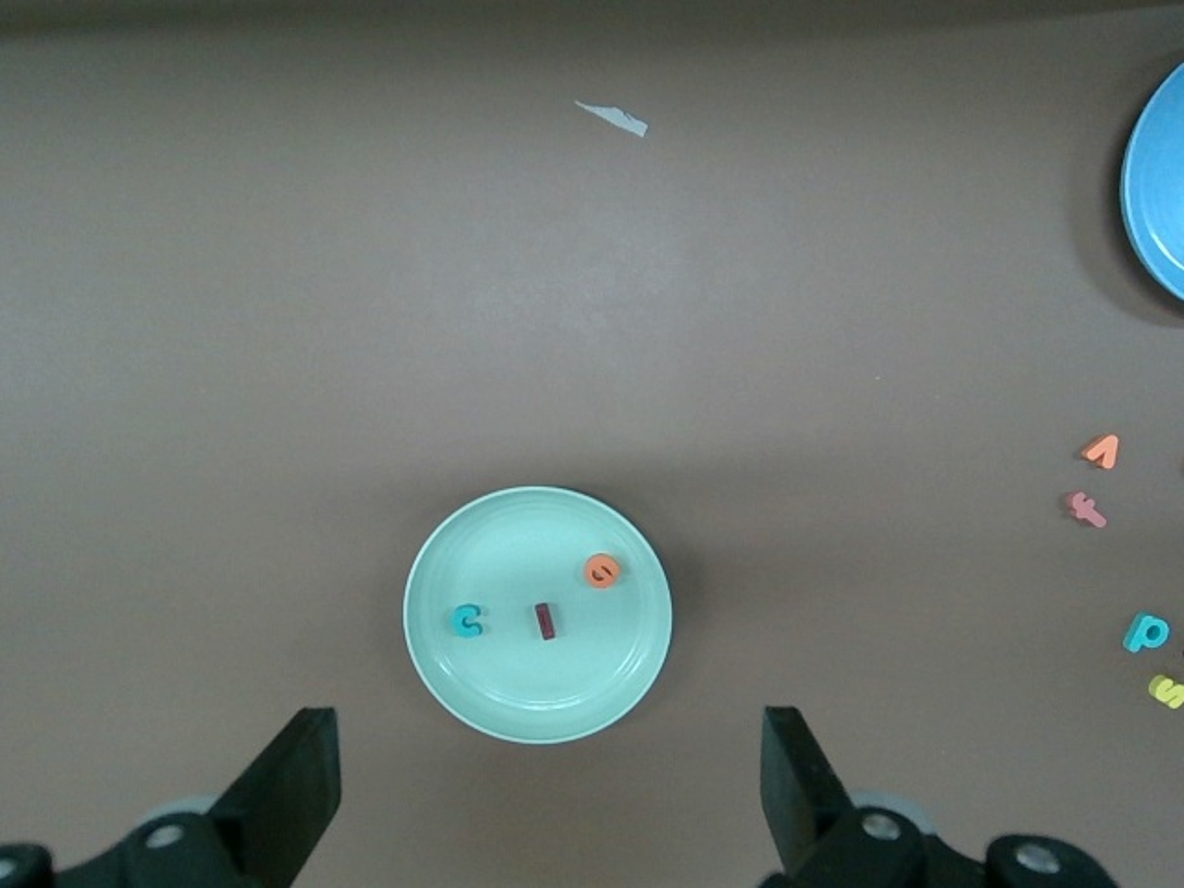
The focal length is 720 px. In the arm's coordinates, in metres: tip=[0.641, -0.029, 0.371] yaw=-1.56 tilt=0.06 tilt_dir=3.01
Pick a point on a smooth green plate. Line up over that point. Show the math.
Smooth green plate: at (511, 554)
Going straight down, the gripper lands at: (588, 460)
Offset right in the image ≈ -0.059 m
Offset up in the image ≈ -0.069 m
Image right, in the arm's axes = (cos(yaw), sin(yaw)) = (cos(-1.56), sin(-1.56)) = (0.011, -1.000)
Image up, in the arm's axes = (-sin(yaw), cos(yaw)) = (1.000, 0.011)
Move = offset right · image right + offset up · image up = -0.059 · (0.011, -1.000) + (-0.069) · (1.000, 0.011) = (-0.070, 0.058) m
Target = tip + move = (0.641, -0.029) + (-0.070, 0.058) = (0.571, 0.029) m
Length of the move = √((-0.070)² + 0.058²) = 0.091 m
Lined up before the move (within 0.02 m)? 0.091 ≥ 0.02, so no
